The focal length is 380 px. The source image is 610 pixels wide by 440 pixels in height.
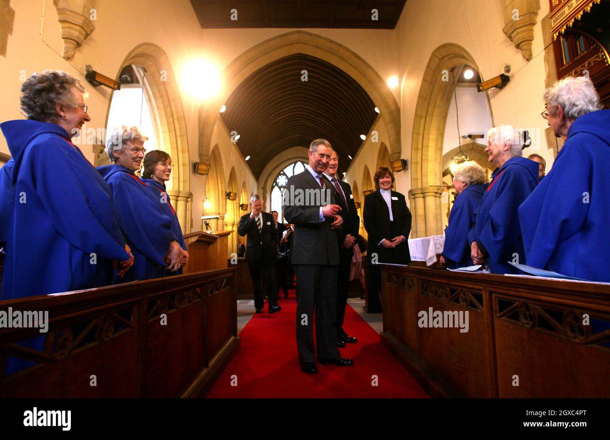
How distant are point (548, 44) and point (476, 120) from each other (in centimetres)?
678

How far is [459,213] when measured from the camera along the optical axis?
2572 mm

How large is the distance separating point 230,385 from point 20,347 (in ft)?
5.13

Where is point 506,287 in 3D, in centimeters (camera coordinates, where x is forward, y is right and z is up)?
(132, 71, -24)

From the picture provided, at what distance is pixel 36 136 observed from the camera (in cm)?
134

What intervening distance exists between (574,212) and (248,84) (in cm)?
1013

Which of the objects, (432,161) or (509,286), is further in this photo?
(432,161)

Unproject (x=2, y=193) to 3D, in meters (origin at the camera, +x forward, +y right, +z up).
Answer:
(1.39, -1.12, 0.10)

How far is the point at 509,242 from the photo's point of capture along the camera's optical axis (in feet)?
6.38

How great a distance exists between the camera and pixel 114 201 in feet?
6.32

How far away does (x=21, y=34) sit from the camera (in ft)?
10.4

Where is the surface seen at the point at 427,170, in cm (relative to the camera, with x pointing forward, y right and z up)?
(757, 247, 101)

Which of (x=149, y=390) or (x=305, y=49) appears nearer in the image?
(x=149, y=390)

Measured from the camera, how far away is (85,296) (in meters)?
1.02

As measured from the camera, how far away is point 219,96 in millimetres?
8445

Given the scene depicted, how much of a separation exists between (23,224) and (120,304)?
1.38 feet

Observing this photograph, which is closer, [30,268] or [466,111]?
[30,268]

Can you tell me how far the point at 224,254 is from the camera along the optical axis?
543 cm

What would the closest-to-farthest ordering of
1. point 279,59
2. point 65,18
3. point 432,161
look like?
1. point 65,18
2. point 432,161
3. point 279,59

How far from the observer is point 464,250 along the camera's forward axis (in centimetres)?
252

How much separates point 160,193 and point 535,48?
379cm

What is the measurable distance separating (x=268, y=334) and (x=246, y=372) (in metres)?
1.18
